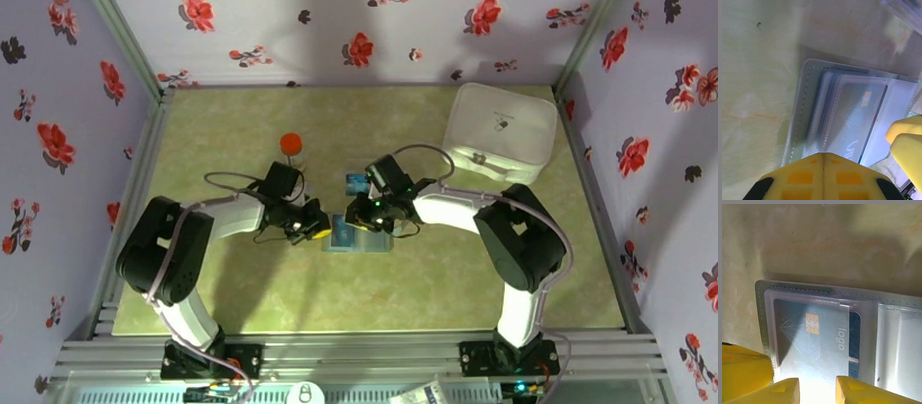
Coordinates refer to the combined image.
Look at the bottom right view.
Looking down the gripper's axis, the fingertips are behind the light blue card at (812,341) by 1.1 inches.
